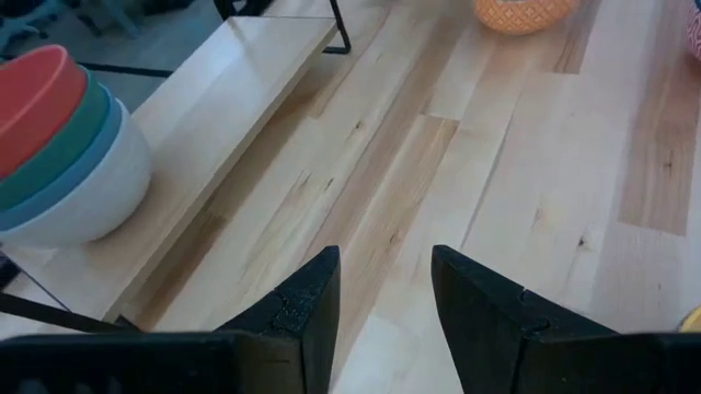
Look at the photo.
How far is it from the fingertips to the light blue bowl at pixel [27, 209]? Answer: 27.5cm
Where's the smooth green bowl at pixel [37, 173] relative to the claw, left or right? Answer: left
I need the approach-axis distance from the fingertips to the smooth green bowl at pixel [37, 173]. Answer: 13.4cm
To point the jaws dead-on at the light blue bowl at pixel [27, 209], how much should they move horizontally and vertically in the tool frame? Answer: 23.9cm left, 3.4cm down
